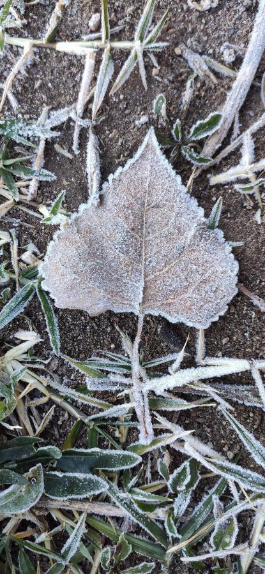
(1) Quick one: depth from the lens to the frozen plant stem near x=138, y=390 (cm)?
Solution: Somewhere near 19.2 cm.
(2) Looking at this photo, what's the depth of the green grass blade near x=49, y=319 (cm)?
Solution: 19.5 cm or so.
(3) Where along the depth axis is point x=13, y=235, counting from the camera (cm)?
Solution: It's about 19.9 cm away.
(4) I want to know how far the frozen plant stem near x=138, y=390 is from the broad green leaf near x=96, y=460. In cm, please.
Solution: That's roughly 2.8 cm.
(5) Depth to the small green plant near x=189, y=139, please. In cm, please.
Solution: Its depth is about 18.8 cm.
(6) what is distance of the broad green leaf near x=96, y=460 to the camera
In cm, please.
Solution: The camera is 19.2 cm from the broad green leaf near x=96, y=460.
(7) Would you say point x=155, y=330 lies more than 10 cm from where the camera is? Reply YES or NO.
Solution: YES.
